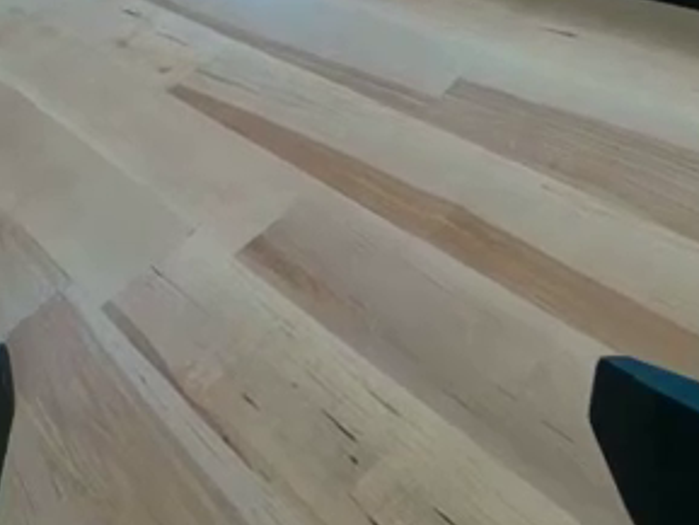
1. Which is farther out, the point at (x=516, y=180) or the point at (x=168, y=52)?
the point at (x=168, y=52)
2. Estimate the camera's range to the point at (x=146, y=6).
0.424 m
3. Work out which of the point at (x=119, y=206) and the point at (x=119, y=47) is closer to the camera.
the point at (x=119, y=206)
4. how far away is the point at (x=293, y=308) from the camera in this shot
0.256 m
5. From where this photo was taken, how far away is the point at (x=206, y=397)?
0.240 m
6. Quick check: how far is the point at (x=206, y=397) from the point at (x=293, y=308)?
0.040 m
